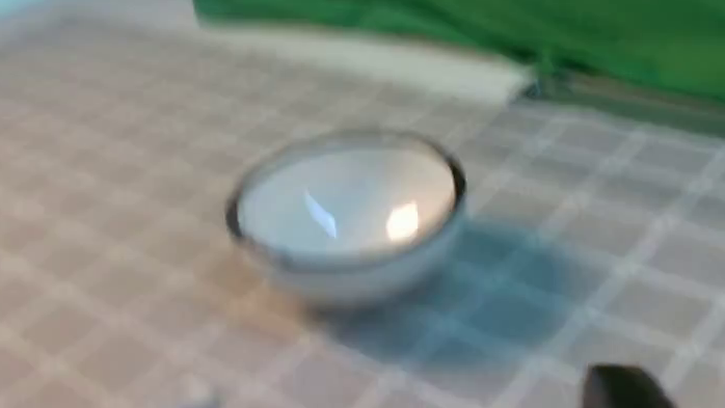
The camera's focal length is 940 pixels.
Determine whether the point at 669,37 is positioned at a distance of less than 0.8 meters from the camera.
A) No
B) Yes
B
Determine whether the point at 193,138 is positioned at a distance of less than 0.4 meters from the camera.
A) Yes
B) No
B
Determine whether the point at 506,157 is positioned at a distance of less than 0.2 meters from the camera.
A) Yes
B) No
B
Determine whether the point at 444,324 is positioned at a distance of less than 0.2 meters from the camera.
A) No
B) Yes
A
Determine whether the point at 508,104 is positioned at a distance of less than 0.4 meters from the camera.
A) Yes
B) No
B
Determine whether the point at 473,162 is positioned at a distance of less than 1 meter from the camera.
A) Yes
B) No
A
